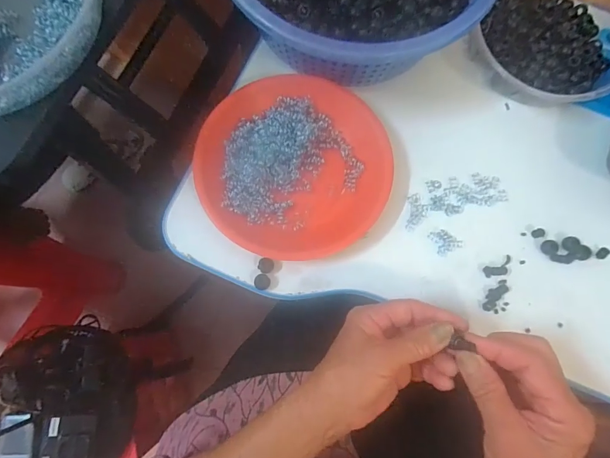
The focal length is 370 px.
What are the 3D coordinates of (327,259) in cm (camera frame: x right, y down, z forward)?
(2.3, 3.1, 37.9)

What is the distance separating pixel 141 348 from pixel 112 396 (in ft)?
0.29

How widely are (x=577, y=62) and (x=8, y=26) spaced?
1.846 ft

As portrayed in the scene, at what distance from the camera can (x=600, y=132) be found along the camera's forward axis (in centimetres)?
40.5

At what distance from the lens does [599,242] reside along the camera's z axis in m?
0.39

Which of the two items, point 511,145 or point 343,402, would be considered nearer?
point 343,402

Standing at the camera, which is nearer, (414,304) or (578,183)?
(414,304)

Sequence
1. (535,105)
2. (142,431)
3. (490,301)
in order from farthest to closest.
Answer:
(142,431), (535,105), (490,301)

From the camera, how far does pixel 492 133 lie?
1.351 ft

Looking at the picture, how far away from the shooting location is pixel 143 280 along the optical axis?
110.9 centimetres

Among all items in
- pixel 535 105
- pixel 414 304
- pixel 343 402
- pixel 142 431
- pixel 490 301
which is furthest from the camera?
pixel 142 431

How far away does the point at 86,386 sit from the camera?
603 millimetres

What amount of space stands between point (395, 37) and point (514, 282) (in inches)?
10.54

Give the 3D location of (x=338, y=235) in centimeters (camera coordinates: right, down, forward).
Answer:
(3.5, 0.7, 38.5)

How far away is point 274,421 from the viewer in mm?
293

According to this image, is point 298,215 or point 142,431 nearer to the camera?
point 298,215

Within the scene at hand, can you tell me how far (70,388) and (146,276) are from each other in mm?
547

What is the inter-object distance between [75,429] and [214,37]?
644 mm

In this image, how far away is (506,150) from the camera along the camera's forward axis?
407mm

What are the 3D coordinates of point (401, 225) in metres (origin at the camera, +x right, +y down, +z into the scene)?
(0.101, -0.003, 0.387)

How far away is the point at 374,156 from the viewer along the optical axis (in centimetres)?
39.1

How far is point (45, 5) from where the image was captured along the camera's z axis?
310 mm

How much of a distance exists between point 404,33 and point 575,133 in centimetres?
22.6
